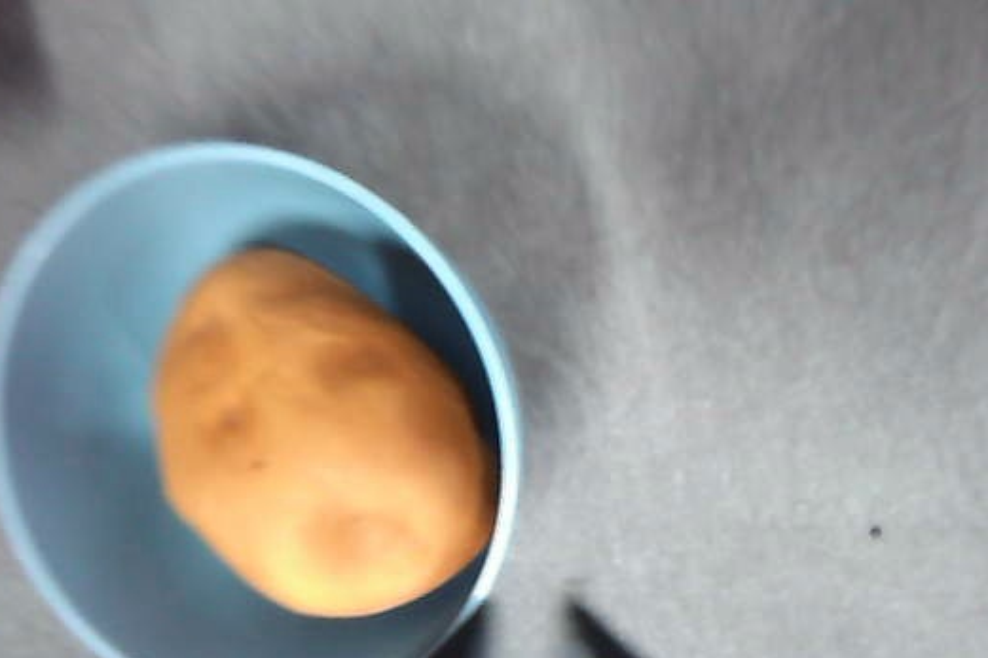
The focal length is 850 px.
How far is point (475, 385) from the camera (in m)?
0.20
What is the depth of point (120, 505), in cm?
20.9
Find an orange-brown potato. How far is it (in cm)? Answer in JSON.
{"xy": [323, 454], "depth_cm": 16.0}
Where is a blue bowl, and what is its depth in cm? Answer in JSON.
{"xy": [95, 283], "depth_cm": 19.2}
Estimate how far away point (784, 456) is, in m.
0.21
